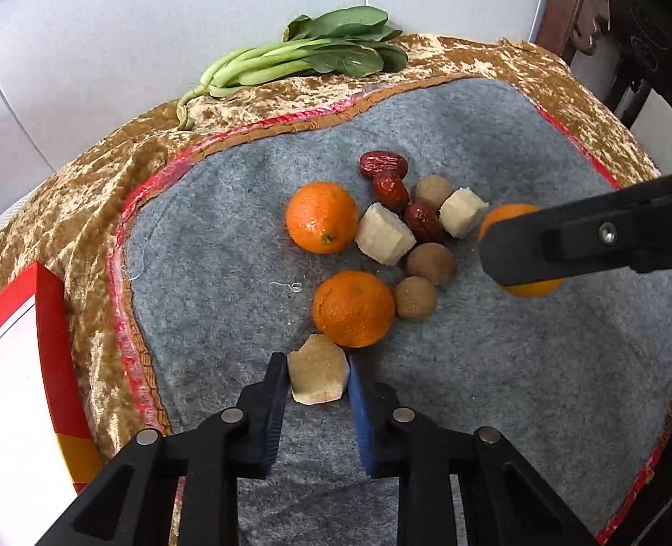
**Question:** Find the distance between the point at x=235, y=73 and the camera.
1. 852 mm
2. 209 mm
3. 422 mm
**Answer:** 2

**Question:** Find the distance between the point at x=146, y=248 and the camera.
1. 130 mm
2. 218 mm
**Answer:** 1

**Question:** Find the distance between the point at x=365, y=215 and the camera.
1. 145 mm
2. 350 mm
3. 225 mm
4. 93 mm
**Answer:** 1

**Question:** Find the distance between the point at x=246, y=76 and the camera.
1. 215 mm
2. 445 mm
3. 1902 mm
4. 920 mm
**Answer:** 1

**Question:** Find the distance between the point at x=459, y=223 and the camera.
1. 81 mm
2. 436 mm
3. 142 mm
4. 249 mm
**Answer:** 3

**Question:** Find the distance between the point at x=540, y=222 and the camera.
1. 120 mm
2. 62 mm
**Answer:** 2

